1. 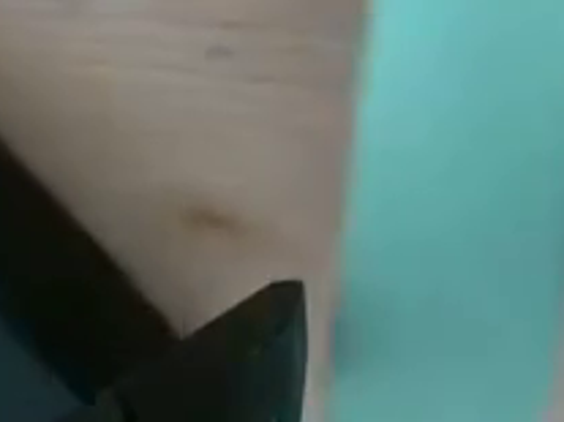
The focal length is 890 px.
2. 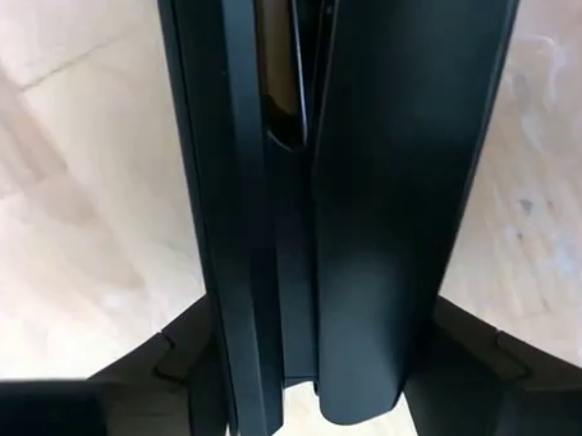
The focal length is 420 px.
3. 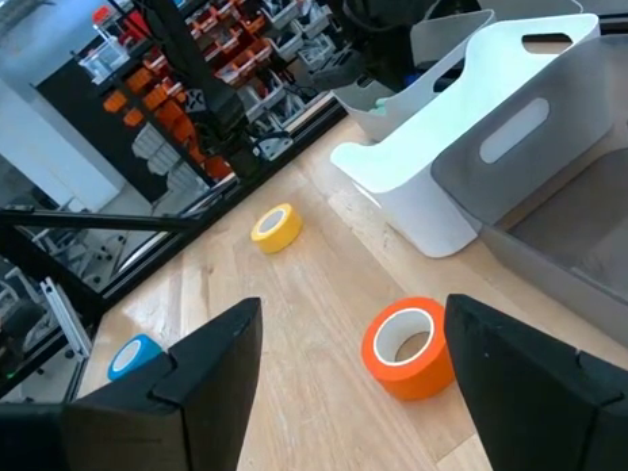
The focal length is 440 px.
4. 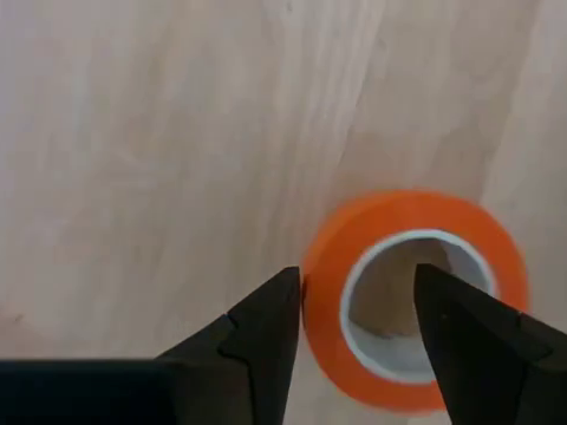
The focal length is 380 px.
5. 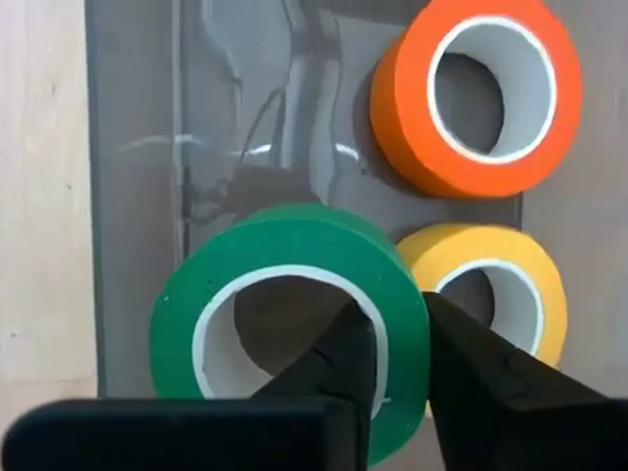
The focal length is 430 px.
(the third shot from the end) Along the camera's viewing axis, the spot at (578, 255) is 27 centimetres out.
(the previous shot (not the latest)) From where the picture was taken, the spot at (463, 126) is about 11 centimetres away.
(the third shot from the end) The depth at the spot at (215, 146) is 69 centimetres.
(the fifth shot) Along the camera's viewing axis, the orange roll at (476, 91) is 15 centimetres out.
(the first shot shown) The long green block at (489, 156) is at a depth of 10 centimetres.
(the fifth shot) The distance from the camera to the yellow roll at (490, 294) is 15 centimetres.
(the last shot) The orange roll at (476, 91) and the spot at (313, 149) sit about 6 centimetres from each other.
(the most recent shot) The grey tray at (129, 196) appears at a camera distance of 13 centimetres.
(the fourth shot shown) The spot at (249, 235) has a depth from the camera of 12 centimetres.
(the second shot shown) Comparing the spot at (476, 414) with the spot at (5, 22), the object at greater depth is the spot at (5, 22).
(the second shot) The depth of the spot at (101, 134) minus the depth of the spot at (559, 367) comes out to 4 centimetres.
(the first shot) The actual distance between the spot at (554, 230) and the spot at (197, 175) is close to 8 centimetres.
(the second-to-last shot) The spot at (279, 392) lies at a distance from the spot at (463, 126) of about 9 centimetres.
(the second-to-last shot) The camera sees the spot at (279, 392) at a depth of 8 centimetres.
